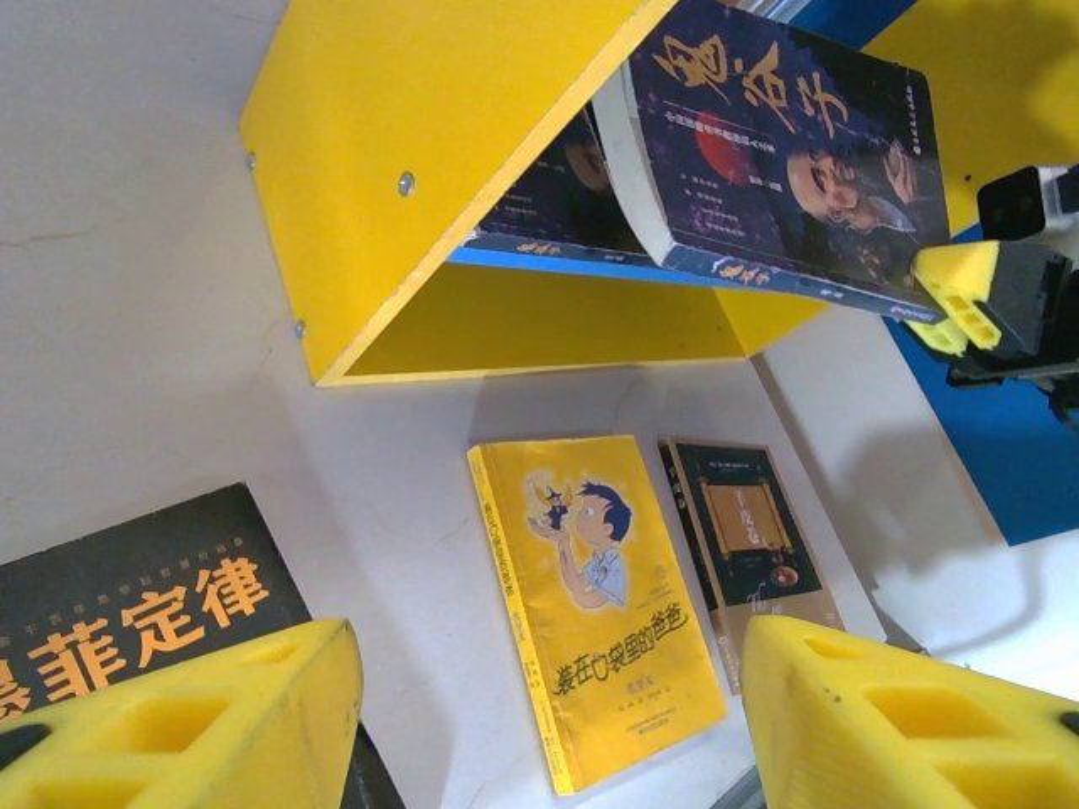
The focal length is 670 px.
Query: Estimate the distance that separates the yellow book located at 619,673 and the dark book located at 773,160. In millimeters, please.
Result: 308
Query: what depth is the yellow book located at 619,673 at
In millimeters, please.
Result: 415
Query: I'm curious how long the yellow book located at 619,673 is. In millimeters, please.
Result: 207
